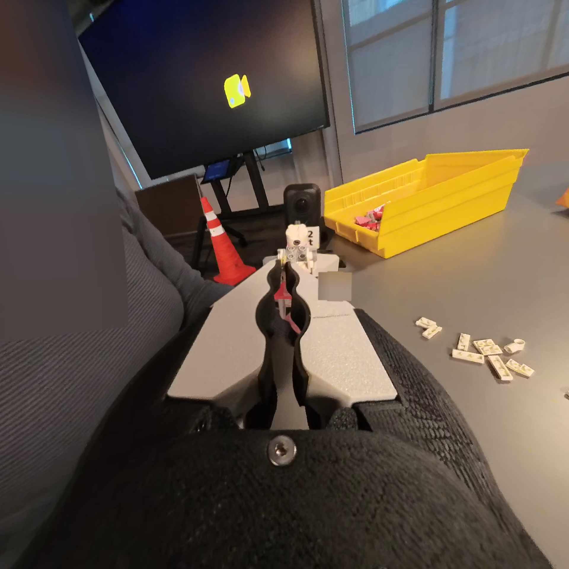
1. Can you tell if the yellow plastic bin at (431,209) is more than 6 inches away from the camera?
yes
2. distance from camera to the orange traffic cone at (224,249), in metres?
The orange traffic cone at (224,249) sits about 1.962 metres away.
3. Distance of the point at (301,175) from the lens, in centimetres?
Somewhere near 276.9 centimetres.
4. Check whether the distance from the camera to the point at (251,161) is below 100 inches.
yes
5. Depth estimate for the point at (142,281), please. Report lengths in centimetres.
The camera is 31.2 centimetres from the point at (142,281).
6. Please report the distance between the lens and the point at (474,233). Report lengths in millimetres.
419 millimetres from the camera.
